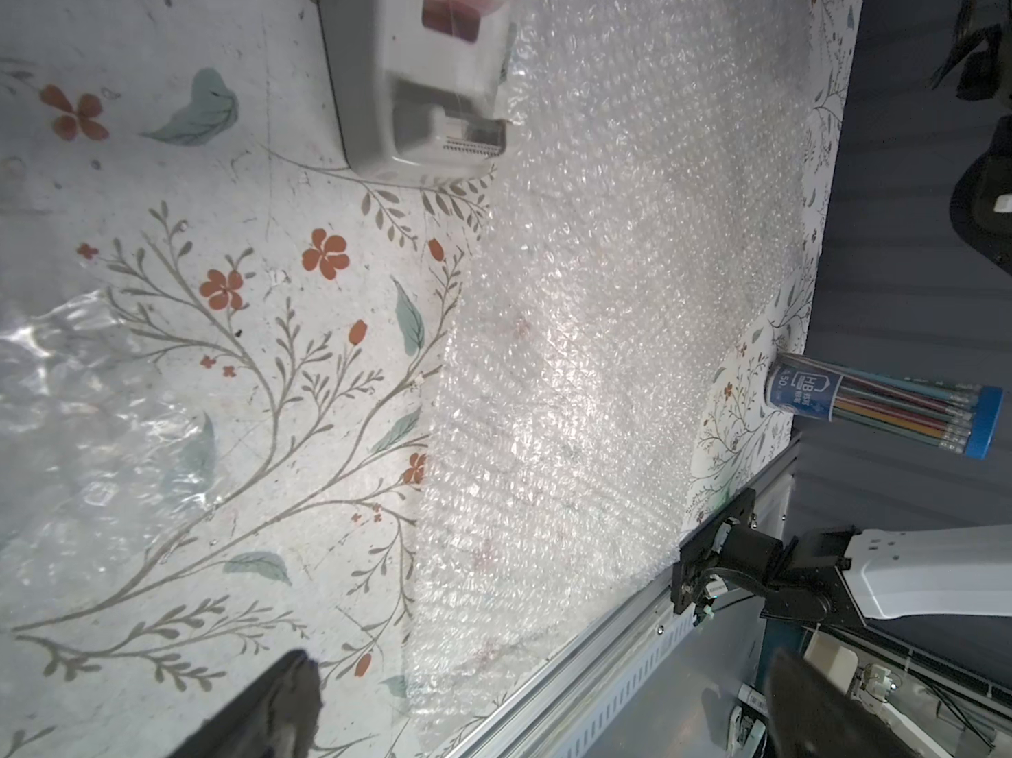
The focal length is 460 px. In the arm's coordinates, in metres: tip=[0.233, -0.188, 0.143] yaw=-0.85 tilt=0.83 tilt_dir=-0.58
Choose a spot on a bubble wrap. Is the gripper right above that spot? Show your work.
Bubble wrap: at (641, 247)
Where the gripper would land: (298, 486)
Offset right in the picture ≈ 0.230 m
Offset up in the picture ≈ 0.091 m
Picture right, in the arm's axes = (cos(yaw), sin(yaw)) = (cos(-0.85), sin(-0.85)) = (0.660, -0.751)
Picture up, in the arm's axes = (-sin(yaw), cos(yaw)) = (0.751, 0.660)
Move = offset right * picture right + offset up * picture up = 0.230 * (0.660, -0.751) + 0.091 * (0.751, 0.660) = (0.220, -0.113) m
Goal = tip + move = (0.233, -0.188) + (0.220, -0.113) = (0.453, -0.301) m
Length of the move = sqrt(0.220^2 + (-0.113)^2) = 0.247 m
Lined up (within 0.02 m)? 0.247 >= 0.02, so no
